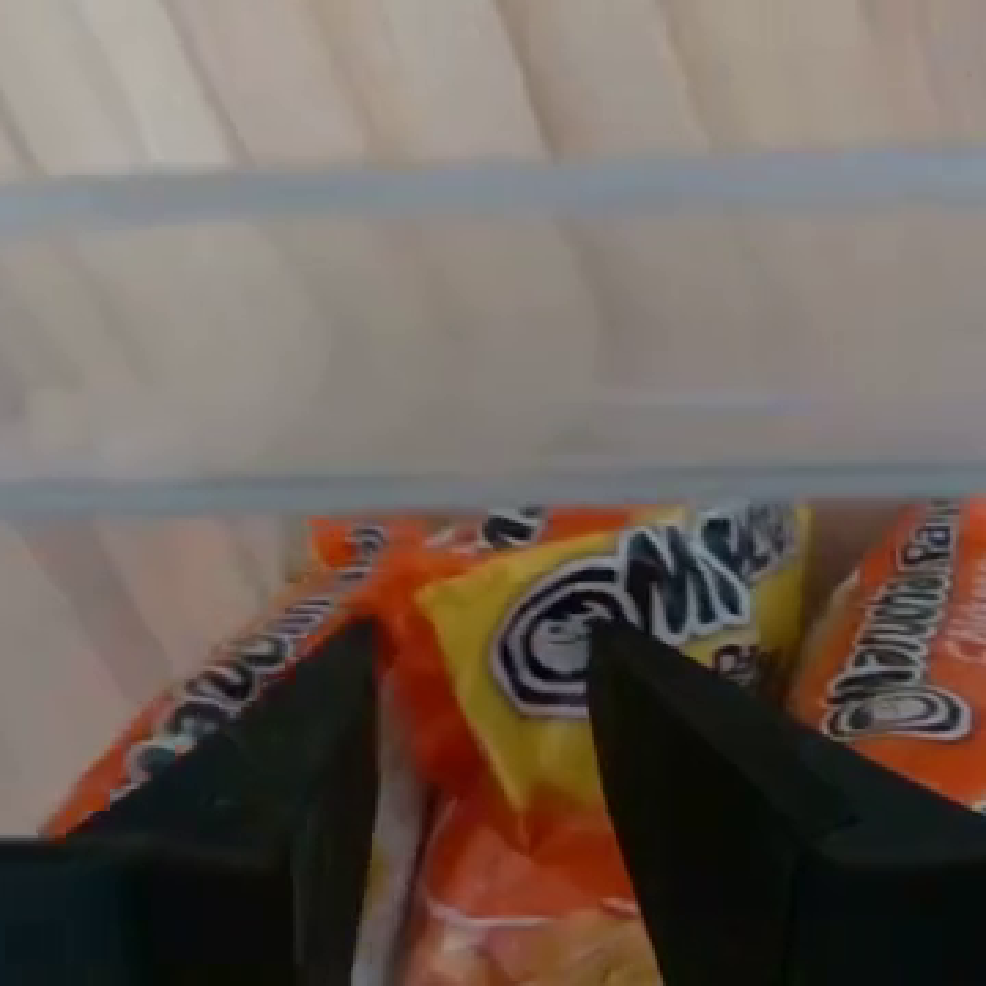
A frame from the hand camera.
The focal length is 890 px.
What would it take, sideways and vertically, for the arm to point at the packet seen at <959, 672> (mm)? Use signs: + is right and down. -> 69, 13
Tell me the along-axis distance from the gripper's tips to the packet seen at <959, 672>. Answer in mm. -> 14
